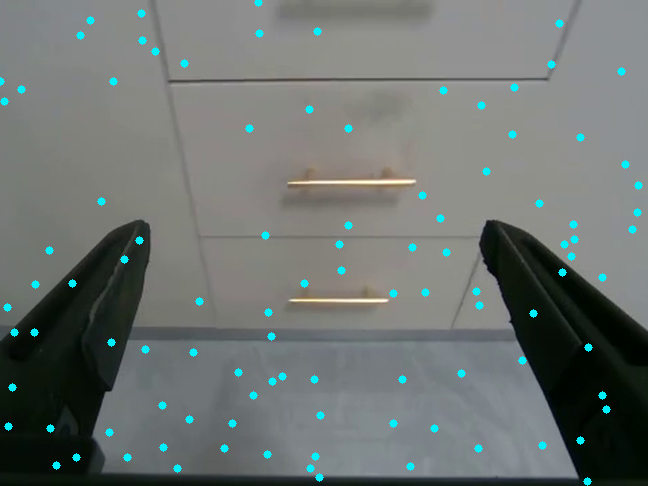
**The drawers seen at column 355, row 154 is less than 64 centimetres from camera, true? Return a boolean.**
true

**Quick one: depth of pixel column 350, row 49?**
That's 41.1 centimetres.

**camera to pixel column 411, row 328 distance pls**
It's 71.2 centimetres away.

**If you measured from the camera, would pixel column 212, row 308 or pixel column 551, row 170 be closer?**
Pixel column 551, row 170 sits closer.

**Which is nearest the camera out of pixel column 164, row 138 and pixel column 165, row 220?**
Pixel column 164, row 138 is closer to the camera.

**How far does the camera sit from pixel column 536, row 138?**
About 49.0 centimetres from the camera.

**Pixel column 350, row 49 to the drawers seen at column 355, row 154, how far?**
Just about 11.2 centimetres.

